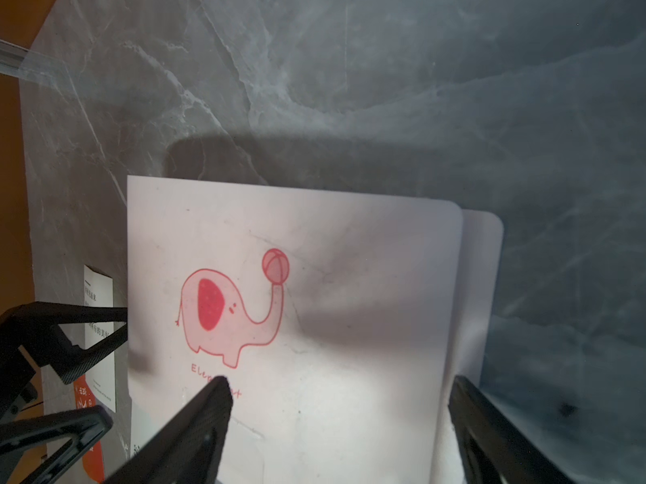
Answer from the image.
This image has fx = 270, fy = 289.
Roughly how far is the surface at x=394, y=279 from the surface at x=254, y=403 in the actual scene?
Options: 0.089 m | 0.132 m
0.089 m
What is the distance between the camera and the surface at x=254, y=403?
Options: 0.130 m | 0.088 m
0.130 m
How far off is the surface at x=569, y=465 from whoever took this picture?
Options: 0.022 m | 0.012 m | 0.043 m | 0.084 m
0.084 m
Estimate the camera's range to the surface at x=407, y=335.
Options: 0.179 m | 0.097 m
0.097 m
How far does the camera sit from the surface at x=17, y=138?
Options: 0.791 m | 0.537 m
0.537 m
